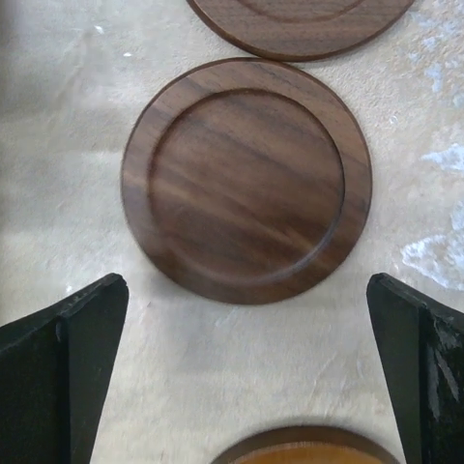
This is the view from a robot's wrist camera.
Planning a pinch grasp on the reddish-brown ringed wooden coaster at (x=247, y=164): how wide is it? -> Approx. 8.9 centimetres
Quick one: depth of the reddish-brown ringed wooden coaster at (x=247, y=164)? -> Approx. 14.8 centimetres
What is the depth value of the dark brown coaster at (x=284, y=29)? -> Approx. 13.4 centimetres
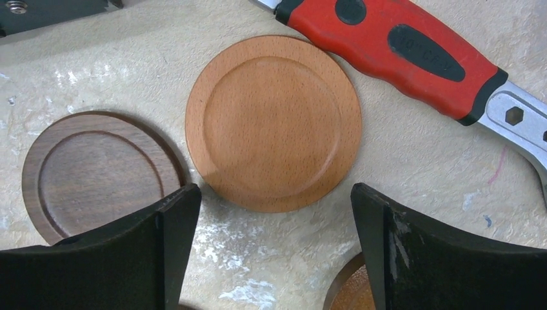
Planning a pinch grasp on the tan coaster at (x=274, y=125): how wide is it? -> Approx. 8.8 centimetres
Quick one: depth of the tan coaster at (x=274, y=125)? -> Approx. 14.2 centimetres
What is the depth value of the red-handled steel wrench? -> Approx. 12.6 centimetres
